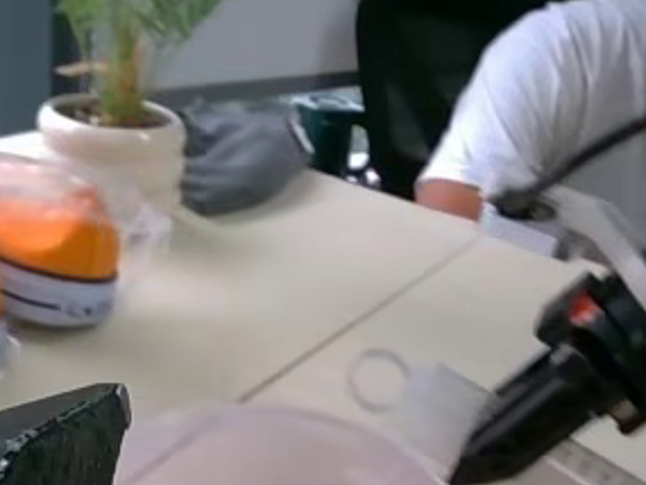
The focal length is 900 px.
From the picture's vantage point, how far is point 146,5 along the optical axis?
550 mm

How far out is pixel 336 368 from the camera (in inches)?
18.72

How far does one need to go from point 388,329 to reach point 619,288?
0.716 feet

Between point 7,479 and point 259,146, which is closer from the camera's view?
point 7,479

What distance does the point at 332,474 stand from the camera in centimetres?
24.9

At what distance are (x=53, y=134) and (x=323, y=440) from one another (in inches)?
14.88

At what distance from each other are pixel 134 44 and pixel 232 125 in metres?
0.178

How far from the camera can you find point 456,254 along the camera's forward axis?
67.3 cm

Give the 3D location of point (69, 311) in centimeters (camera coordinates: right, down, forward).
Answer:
(-12.7, 3.5, 45.0)

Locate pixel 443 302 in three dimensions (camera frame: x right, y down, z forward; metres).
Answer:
(0.078, 0.040, 0.580)

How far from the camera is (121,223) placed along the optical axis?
47.2cm

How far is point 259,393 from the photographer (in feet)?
1.447

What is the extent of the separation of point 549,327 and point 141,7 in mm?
332

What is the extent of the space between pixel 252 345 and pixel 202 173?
0.703ft

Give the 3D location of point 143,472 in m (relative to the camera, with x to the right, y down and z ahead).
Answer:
(-0.050, 0.064, 0.243)

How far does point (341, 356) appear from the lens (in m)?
0.490

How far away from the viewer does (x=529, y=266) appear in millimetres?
679

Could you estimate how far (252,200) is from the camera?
0.682 meters

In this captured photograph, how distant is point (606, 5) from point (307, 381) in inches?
27.29
